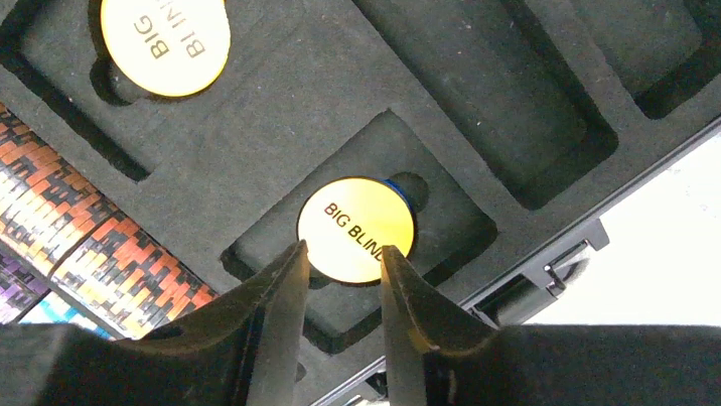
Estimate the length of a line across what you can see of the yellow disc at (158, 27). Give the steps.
True size ≈ 4.7 cm
Opposite edges: (102, 27), (229, 27)
Size in the image = 229 - 102 = 127 px
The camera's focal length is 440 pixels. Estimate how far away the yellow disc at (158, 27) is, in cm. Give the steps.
Depth = focal length * true size / size in the image = 440 * 4.7 / 127 = 16.3 cm
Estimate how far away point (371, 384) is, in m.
0.200
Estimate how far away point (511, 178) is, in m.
0.181
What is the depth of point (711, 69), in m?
0.150
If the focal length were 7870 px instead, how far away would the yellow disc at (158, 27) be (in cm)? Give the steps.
Depth = focal length * true size / size in the image = 7870 * 4.7 / 127 = 291.3 cm
